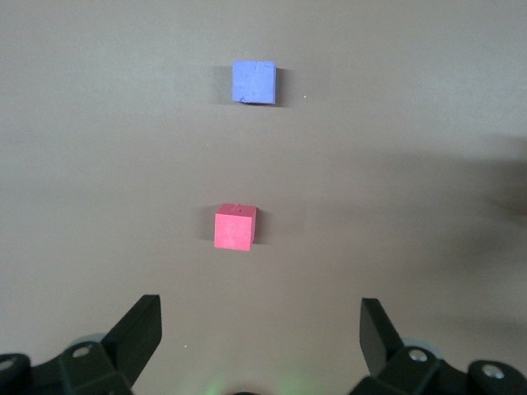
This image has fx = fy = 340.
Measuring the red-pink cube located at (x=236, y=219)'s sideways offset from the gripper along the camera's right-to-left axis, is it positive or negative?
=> Positive
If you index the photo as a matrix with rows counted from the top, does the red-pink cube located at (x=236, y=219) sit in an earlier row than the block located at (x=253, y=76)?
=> No
